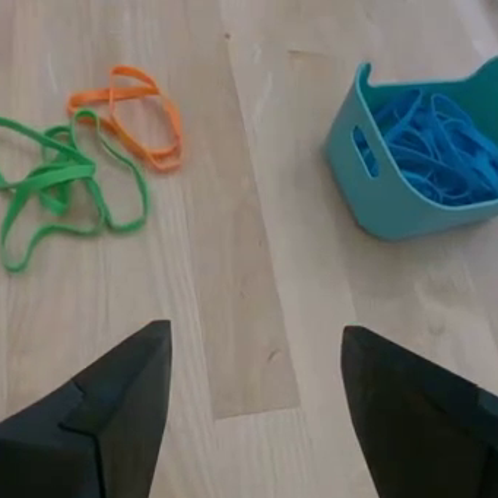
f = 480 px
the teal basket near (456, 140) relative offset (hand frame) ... Right: 0.150 metres, then up: 0.019 metres, then forward: 0.227 metres
